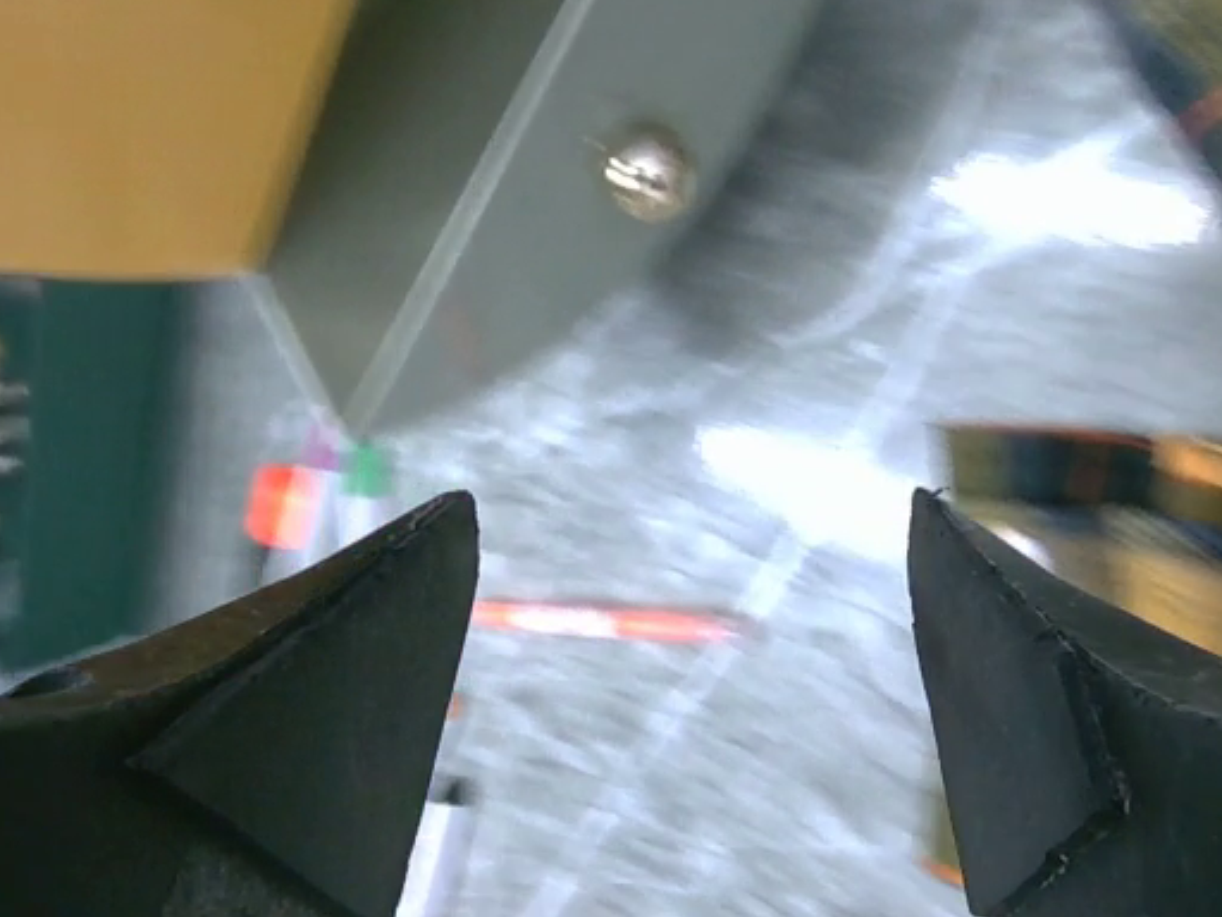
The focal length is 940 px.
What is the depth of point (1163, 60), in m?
0.173
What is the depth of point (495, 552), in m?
0.371
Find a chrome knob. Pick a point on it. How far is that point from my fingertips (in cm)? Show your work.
Where the fingertips would meet: at (686, 517), depth ≈ 14.9 cm
Chrome knob: at (650, 177), depth ≈ 22.1 cm
Forward = object depth - fingertip depth = 22.1 - 14.9 = 7.2 cm
Right of the fingertips ≈ -1.1 cm
Down from the fingertips ≈ -7.1 cm
Straight-line distance = sqrt(forward^2 + right^2 + down^2) = sqrt(7.2^2 + (-1.1)^2 + (-7.1)^2) = 10.2 cm
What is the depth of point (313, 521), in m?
0.451
